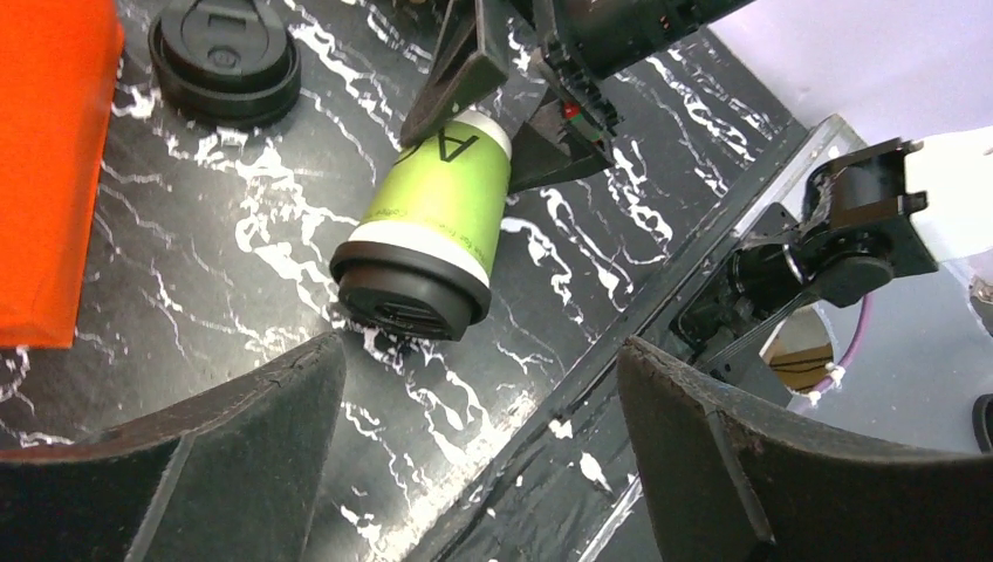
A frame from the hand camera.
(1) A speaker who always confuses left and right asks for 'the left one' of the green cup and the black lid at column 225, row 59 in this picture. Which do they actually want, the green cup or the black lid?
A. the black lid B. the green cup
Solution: B
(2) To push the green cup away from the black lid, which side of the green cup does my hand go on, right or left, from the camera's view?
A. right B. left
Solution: B
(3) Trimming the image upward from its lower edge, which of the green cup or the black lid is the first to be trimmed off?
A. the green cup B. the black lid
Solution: A
